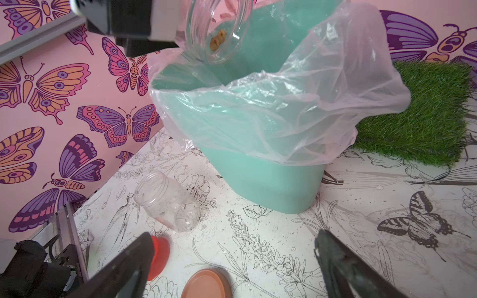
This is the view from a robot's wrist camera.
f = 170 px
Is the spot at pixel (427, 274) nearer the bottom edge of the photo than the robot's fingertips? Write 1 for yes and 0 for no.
1.
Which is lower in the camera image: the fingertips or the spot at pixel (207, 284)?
The spot at pixel (207, 284).
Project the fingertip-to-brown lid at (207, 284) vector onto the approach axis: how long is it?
8.4cm.
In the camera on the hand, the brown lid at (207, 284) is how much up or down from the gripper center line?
21.7cm down.
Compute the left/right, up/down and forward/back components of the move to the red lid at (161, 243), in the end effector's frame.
15.1cm to the left; 23.2cm down; 16.0cm forward.
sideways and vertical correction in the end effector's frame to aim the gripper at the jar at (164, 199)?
12.3cm to the left; 11.9cm down.
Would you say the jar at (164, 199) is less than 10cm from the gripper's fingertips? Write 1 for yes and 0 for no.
0
